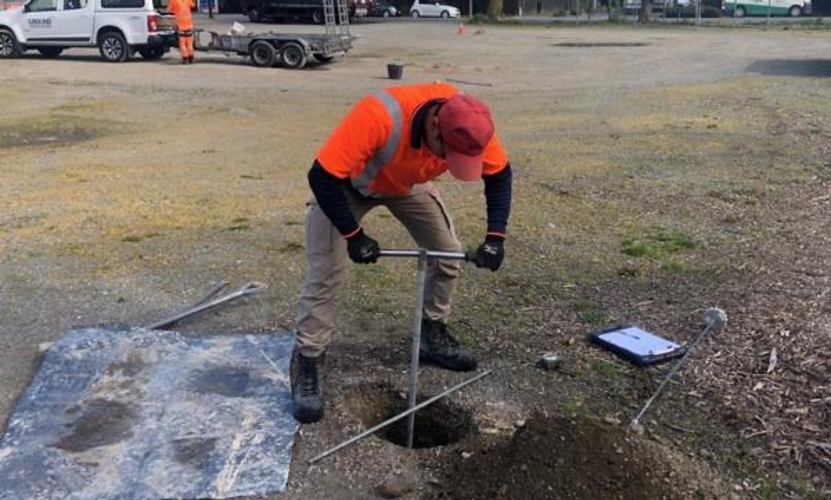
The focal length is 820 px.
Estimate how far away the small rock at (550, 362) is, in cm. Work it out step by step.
Opposite edges: (536, 361), (562, 361)
True span ≈ 13.6 cm
Apparent span = 562 − 536 = 26 px
Distance from the camera = focal length × true span / apparent span = 820 × 13.6 / 26 = 428.9 cm
